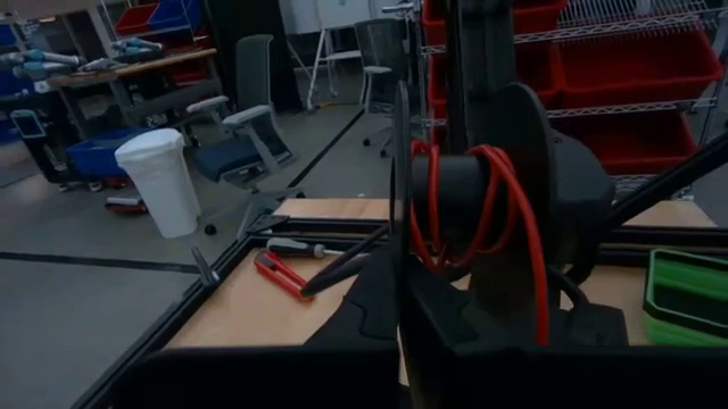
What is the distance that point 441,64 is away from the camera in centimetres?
171.4

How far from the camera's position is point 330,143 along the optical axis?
3606mm

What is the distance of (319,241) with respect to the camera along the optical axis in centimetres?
61.1

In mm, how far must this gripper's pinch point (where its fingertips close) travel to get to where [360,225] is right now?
522

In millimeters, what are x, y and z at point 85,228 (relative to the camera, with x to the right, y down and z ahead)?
(-2106, 159, 2734)

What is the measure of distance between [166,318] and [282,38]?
4752 millimetres

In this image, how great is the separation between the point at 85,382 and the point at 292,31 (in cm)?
466.0

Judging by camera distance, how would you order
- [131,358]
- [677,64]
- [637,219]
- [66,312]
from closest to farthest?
[131,358]
[637,219]
[677,64]
[66,312]

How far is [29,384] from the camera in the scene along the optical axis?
1.489m

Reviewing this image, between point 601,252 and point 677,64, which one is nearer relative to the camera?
point 601,252

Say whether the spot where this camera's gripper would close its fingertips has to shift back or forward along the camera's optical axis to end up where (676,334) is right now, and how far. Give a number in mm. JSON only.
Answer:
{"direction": "forward", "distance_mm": 246}

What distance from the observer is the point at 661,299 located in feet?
1.315

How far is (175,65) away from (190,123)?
0.588 m

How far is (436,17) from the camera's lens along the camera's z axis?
1.617 meters

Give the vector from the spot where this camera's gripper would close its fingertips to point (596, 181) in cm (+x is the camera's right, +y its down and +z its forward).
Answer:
(9.5, -3.1, 5.7)

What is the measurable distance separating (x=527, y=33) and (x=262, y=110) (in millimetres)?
1274

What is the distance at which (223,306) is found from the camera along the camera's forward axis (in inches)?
20.84

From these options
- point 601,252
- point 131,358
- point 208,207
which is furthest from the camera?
point 208,207

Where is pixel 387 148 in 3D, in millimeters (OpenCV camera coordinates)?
(182, -519, 3215)

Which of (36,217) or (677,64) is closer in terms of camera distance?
(677,64)

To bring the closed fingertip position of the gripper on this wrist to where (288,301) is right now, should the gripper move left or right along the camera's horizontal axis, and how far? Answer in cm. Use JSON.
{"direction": "left", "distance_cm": 12.0}

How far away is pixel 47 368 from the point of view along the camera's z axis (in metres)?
1.552

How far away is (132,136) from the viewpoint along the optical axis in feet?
9.041

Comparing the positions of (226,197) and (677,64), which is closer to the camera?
(677,64)

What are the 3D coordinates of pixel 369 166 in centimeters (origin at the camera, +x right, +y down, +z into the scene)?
(2.1, -33.4, 298.4)

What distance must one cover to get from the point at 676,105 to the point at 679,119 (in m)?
0.096

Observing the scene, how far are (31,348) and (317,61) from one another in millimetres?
4432
